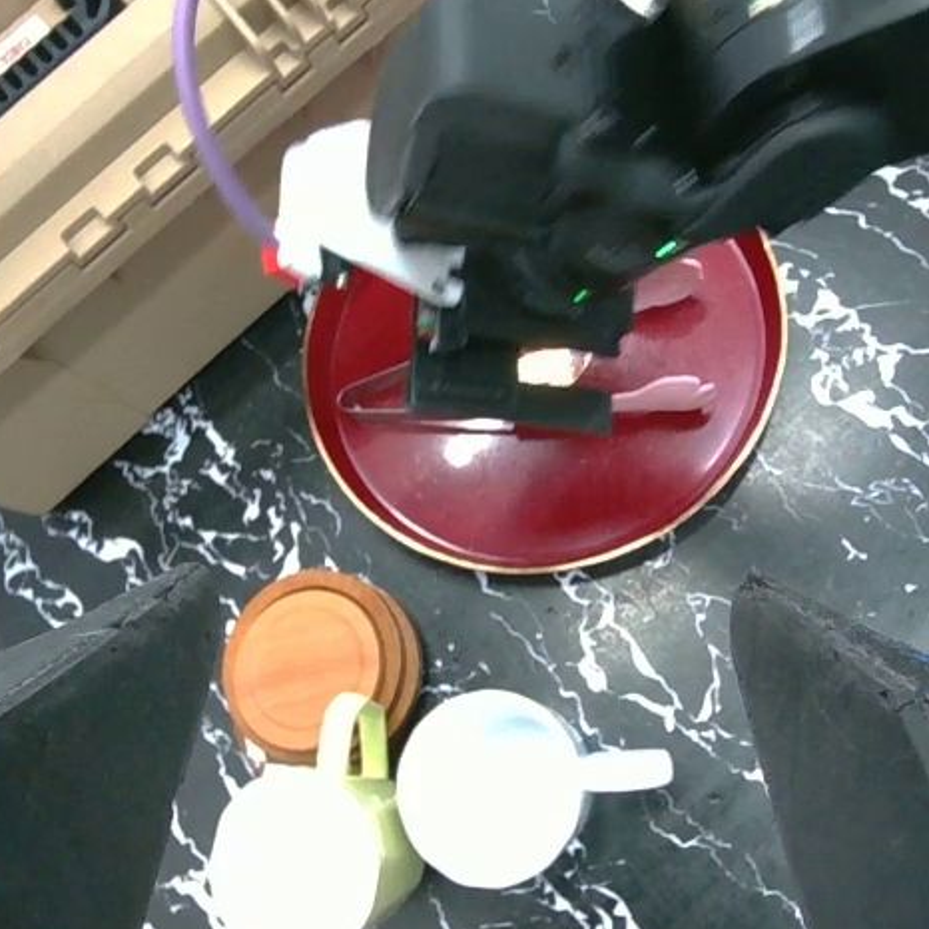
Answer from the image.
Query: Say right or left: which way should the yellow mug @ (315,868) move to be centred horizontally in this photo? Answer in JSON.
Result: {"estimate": "right"}
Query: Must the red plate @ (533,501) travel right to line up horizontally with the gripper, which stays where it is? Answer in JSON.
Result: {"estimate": false}
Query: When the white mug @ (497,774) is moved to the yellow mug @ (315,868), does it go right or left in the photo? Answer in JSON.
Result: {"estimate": "left"}
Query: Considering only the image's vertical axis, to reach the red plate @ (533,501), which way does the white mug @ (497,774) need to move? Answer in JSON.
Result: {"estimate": "up"}
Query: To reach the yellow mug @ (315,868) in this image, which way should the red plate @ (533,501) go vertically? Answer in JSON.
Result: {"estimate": "down"}
